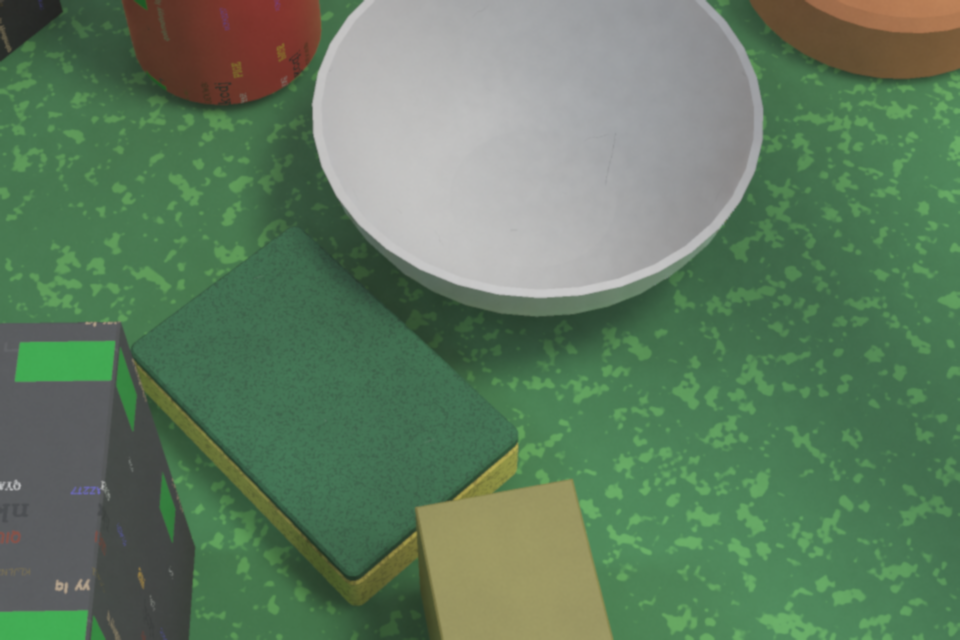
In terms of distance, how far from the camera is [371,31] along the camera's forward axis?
634mm

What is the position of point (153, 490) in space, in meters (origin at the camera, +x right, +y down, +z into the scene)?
(-0.093, 0.049, 0.503)

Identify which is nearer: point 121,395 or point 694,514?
point 121,395

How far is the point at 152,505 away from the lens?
501 mm

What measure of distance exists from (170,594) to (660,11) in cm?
27.6

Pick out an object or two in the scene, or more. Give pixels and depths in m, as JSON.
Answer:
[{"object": "bowl", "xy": [538, 143], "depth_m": 0.664}]

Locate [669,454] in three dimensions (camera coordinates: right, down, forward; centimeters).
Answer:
(6.5, 4.6, 60.2)

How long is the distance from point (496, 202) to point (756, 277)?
99 millimetres

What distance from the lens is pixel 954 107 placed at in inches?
26.73

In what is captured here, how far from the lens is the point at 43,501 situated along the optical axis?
430mm

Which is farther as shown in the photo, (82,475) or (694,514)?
(694,514)

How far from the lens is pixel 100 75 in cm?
68.5

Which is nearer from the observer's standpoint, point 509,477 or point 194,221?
point 509,477

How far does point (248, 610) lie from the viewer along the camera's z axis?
572 millimetres

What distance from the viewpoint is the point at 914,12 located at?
2.158ft

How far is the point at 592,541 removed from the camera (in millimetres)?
585

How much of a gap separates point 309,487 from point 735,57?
21.2 centimetres

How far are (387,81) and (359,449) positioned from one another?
15.0 cm
